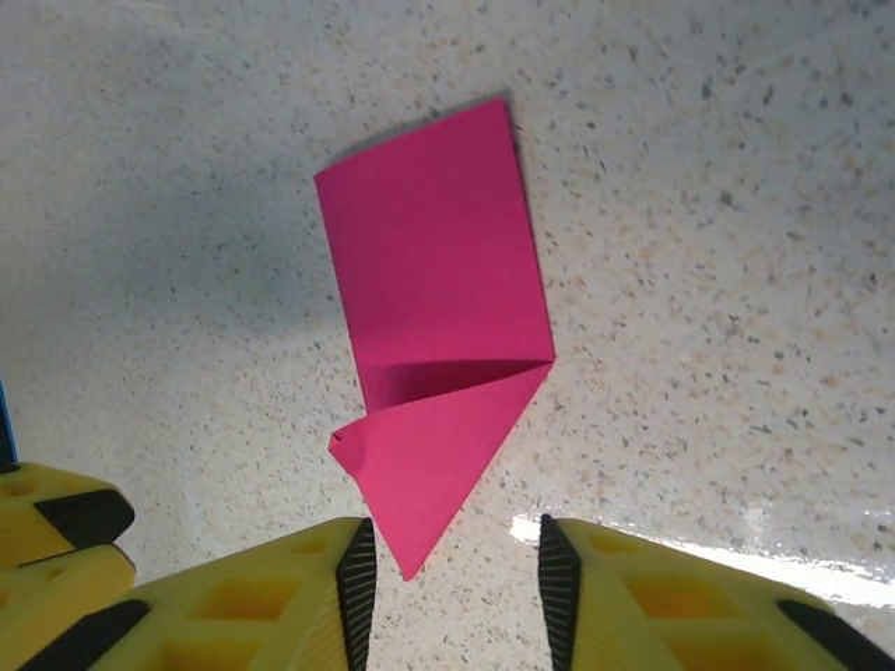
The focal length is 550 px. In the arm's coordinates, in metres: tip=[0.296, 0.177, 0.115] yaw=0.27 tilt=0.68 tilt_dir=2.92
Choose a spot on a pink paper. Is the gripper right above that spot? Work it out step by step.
Pink paper: at (424, 210)
Going straight down, the gripper lands at: (646, 402)
Offset right in the picture ≈ -0.090 m
Offset up in the picture ≈ 0.066 m
Picture right, in the arm's axes = (cos(yaw), sin(yaw)) = (cos(0.27), sin(0.27)) = (0.964, 0.267)
Picture up, in the arm's axes = (-sin(yaw), cos(yaw)) = (-0.267, 0.964)
Move = offset right × picture right + offset up × picture up = -0.090 × (0.964, 0.267) + 0.066 × (-0.267, 0.964) = (-0.104, 0.040) m
Goal = tip + move = (0.296, 0.177) + (-0.104, 0.040) = (0.192, 0.217) m
Length of the move = √((-0.104)² + 0.040²) = 0.111 m
Lined up (within 0.02 m)? 0.111 ≥ 0.02, so no
